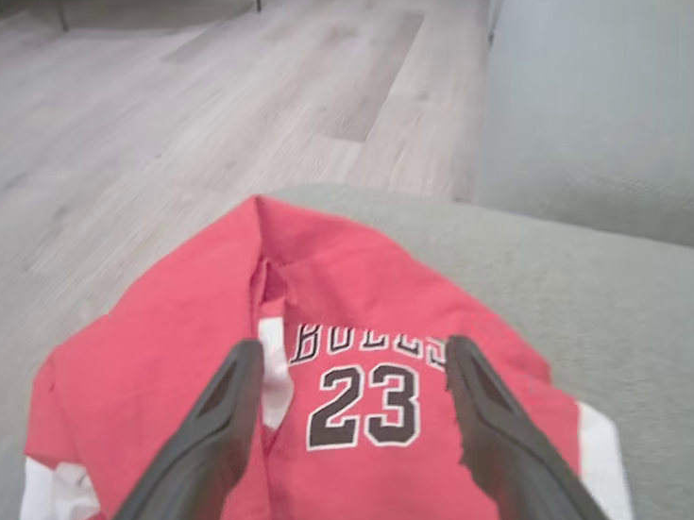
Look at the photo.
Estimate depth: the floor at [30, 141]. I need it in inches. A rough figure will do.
Approximately 44 in.
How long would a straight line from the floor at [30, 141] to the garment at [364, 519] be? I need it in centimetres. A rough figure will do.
roughly 129 cm
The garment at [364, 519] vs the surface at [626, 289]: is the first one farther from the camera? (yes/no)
no
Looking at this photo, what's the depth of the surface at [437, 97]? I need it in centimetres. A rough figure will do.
Roughly 140 cm from the viewpoint.
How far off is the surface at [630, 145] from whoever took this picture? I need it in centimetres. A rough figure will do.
Looks like 44 cm.
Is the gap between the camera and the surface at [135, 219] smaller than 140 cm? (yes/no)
yes
